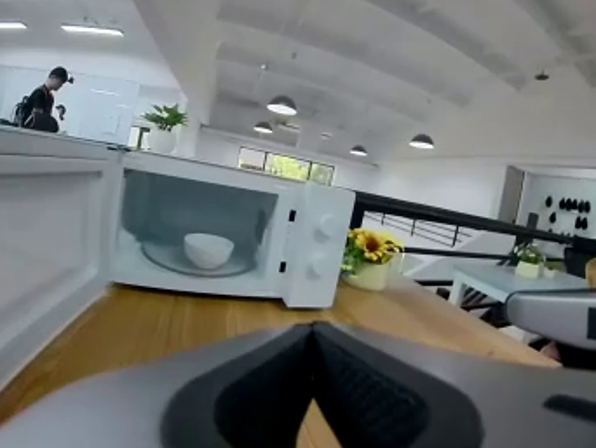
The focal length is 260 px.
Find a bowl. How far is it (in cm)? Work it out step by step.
Location: (208, 250)
Edges: (183, 251), (232, 251)
Size in pixels = 232 − 183 = 49 px
Physical size ≈ 9.4 cm
Distance from the camera = focal length × physical size ÷ size in pixels = 260 × 9.4 ÷ 49 = 49.9 cm
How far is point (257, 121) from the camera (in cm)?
573.6
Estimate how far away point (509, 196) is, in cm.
514.3
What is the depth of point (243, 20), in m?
3.407
